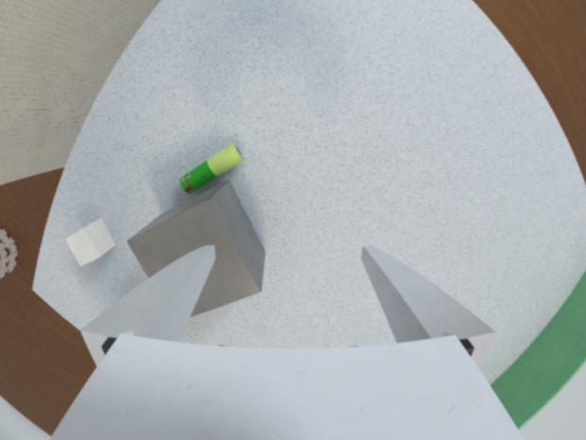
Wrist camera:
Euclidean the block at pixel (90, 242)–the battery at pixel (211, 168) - 173 millimetres.
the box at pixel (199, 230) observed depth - 226 millimetres.
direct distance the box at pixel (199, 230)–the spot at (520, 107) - 433 millimetres.
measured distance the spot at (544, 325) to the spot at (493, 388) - 178 millimetres.
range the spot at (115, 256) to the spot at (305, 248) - 249 millimetres.
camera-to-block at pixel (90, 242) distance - 277 millimetres.
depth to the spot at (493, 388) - 448 millimetres.
